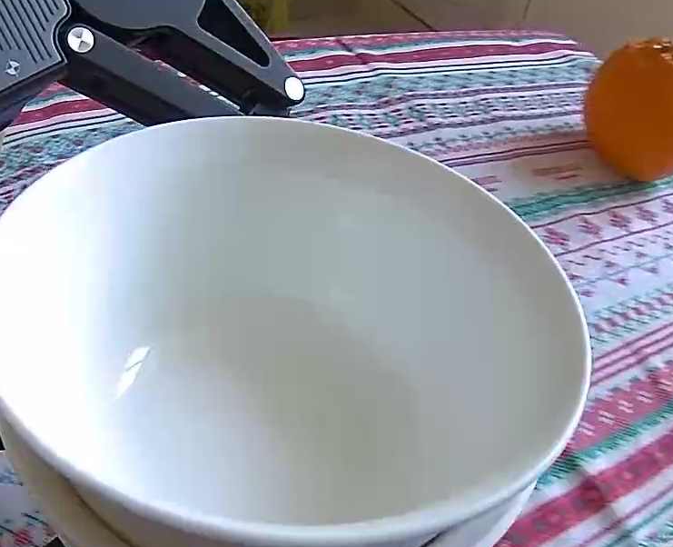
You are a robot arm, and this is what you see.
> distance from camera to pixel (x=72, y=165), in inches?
roughly 5 in
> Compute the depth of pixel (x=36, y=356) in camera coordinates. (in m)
roughly 0.11 m
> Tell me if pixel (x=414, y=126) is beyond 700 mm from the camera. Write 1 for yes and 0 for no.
0
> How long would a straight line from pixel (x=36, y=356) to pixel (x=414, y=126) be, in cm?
roughly 33 cm
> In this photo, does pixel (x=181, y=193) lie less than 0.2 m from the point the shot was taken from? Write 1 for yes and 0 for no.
1
